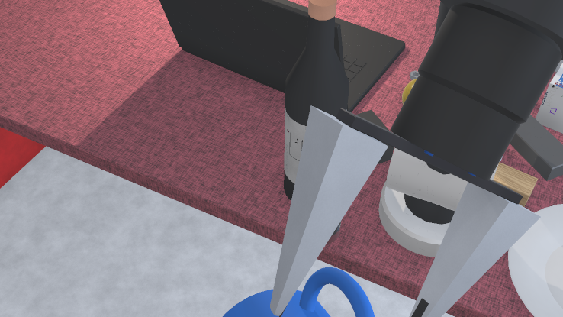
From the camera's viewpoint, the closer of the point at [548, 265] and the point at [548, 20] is the point at [548, 20].
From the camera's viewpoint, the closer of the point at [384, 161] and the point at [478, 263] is the point at [478, 263].
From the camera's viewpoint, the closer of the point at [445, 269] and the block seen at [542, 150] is the point at [445, 269].
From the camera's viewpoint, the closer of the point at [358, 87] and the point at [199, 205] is the point at [199, 205].
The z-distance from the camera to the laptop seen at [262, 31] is 904mm.
